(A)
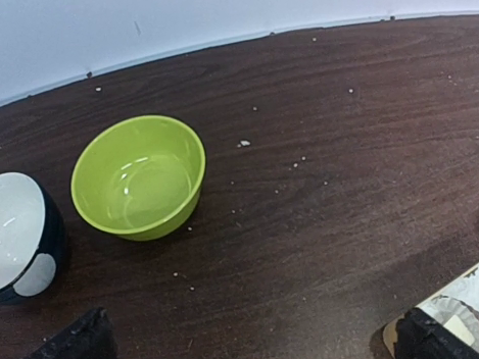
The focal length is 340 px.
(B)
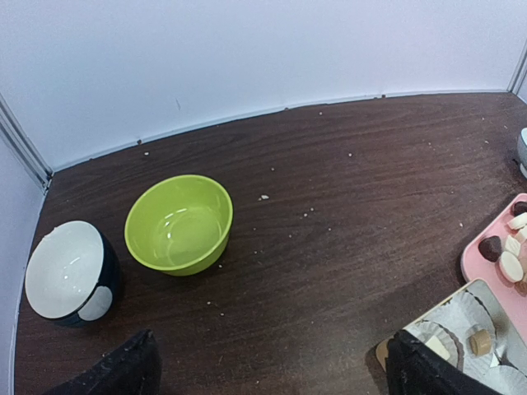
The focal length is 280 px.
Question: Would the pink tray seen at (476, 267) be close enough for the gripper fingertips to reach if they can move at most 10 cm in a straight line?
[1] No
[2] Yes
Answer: 1

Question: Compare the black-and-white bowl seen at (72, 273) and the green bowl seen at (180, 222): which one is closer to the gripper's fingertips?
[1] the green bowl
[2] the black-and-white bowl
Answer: 1

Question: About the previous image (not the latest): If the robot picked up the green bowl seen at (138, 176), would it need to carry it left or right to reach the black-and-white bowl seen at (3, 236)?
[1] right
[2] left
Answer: 2

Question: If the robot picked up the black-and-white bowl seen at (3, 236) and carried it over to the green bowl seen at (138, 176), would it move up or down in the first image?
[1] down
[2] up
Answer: 2

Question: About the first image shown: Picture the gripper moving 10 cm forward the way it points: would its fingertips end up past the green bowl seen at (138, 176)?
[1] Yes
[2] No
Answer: 2

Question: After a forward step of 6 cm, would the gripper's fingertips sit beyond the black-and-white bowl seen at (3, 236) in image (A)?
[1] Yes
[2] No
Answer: 2

